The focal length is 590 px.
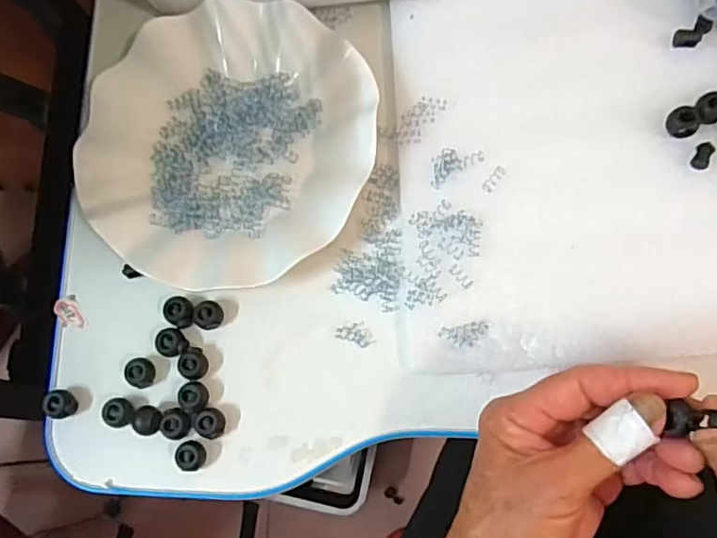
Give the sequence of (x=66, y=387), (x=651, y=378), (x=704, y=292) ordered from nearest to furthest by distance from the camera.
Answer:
(x=651, y=378) → (x=704, y=292) → (x=66, y=387)

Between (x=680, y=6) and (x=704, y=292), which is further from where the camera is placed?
(x=680, y=6)

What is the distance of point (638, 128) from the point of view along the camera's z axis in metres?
0.364

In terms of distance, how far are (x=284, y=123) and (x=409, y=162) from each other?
0.083 metres

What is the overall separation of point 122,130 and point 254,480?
239 millimetres

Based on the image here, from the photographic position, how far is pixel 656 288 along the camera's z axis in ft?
1.112

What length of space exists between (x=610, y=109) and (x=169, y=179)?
0.276 metres

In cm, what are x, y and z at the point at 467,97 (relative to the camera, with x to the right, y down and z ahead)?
(6.8, -10.3, 38.5)

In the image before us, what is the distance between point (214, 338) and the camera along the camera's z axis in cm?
36.9

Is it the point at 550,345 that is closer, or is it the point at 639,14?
the point at 550,345

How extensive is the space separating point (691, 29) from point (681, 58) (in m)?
0.020

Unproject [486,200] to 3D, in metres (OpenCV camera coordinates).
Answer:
(0.076, -0.038, 0.360)

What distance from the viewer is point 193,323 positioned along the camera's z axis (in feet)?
1.218

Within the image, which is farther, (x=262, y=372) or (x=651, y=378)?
(x=262, y=372)

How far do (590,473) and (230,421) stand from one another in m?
0.209

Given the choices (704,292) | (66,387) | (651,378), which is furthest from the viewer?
(66,387)

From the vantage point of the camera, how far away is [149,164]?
15.79 inches

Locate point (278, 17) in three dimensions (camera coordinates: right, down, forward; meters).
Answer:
(-0.050, -0.154, 0.400)

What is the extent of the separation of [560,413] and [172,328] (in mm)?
233

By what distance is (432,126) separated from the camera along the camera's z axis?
38.0cm

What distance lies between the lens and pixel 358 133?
1.201 ft

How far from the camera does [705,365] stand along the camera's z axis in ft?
1.076

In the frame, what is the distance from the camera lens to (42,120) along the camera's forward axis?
569 mm
